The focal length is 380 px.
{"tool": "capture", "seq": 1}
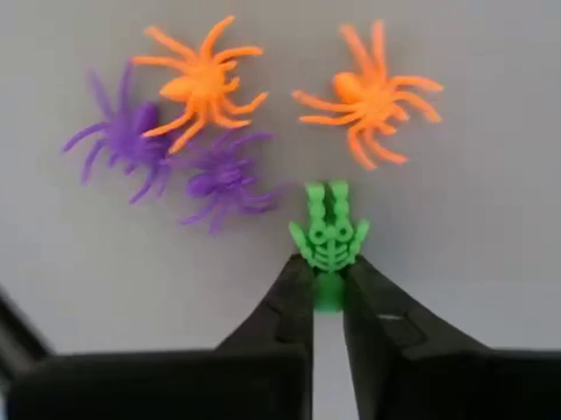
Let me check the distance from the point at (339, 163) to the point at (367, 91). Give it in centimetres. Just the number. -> 2.1
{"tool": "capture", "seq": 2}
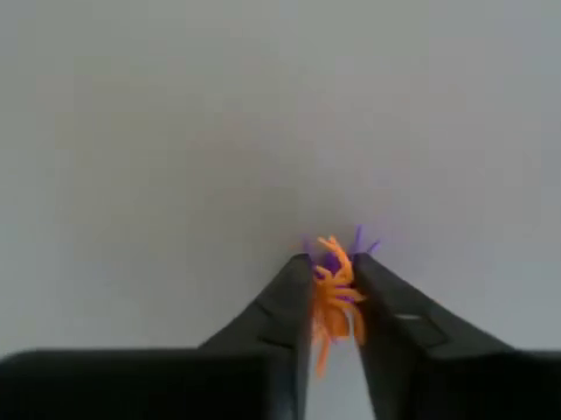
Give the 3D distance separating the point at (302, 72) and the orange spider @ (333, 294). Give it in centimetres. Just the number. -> 6.6
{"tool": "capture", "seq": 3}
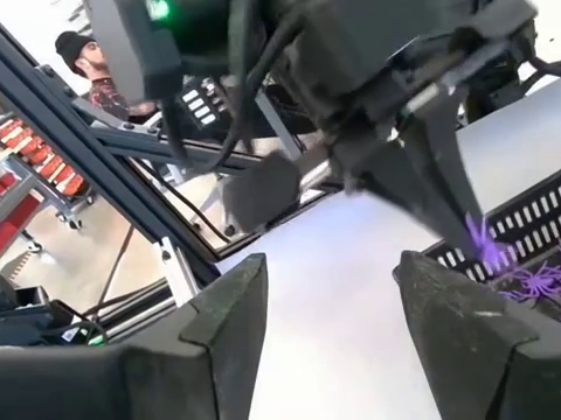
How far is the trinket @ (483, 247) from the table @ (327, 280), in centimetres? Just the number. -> 20.3
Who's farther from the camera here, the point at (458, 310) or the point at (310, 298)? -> point at (310, 298)
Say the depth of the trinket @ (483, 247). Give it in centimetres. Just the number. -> 19.7
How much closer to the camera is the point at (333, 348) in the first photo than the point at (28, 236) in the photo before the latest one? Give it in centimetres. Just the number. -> 5.2
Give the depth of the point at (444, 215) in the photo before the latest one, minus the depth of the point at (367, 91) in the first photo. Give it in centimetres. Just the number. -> 2.6
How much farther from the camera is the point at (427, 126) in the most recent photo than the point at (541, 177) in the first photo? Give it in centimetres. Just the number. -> 8.0
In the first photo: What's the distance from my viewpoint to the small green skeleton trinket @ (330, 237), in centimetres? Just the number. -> 9.9
